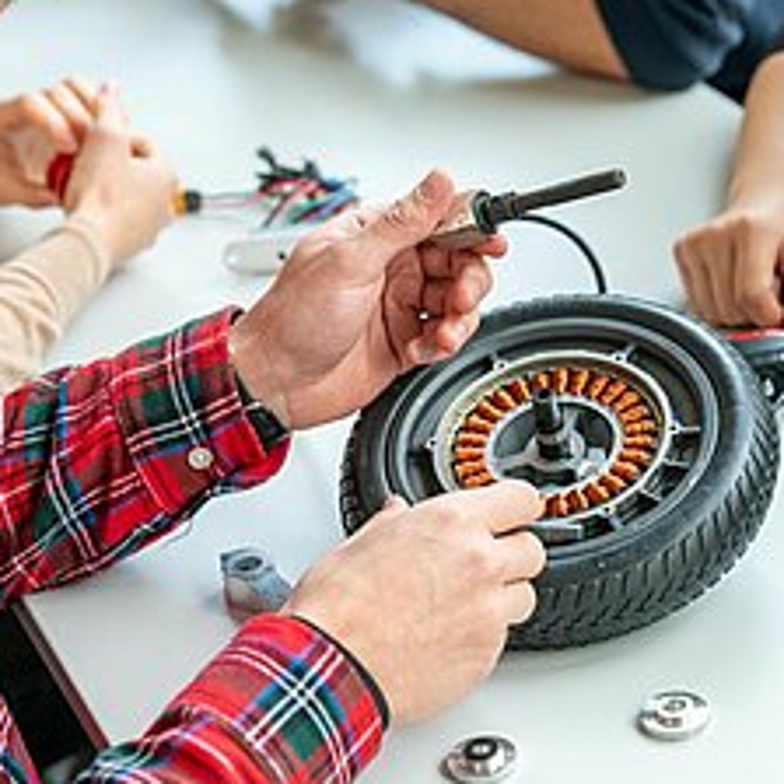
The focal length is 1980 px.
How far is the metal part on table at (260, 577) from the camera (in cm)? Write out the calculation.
Opposite edges: (221, 583), (291, 583)
Physical span ≈ 4.0 cm
Span in the image = 291 − 221 = 70 px
Depth = focal length × physical span / span in the image = 1980 × 4.0 / 70 = 113.1 cm
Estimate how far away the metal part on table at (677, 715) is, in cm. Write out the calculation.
Opposite edges: (636, 715), (710, 715)
Physical span ≈ 3.8 cm
Span in the image = 710 − 636 = 74 px
Depth = focal length × physical span / span in the image = 1980 × 3.8 / 74 = 101.7 cm
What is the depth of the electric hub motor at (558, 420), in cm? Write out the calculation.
Opposite edges: (338, 472), (779, 472)
Physical span ≈ 24.8 cm
Span in the image = 779 − 338 = 441 px
Depth = focal length × physical span / span in the image = 1980 × 24.8 / 441 = 111.3 cm
